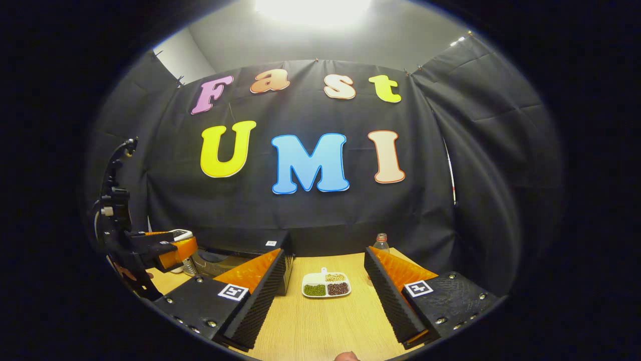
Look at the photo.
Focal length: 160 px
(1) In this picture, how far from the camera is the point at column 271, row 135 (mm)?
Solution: 643mm
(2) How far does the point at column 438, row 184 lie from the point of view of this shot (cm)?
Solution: 66.0cm
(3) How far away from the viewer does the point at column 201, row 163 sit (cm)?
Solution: 60.6cm
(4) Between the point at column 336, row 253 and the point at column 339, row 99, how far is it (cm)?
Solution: 82.4cm
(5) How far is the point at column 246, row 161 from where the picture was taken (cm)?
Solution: 63.0cm
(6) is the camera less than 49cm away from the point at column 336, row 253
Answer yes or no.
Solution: no
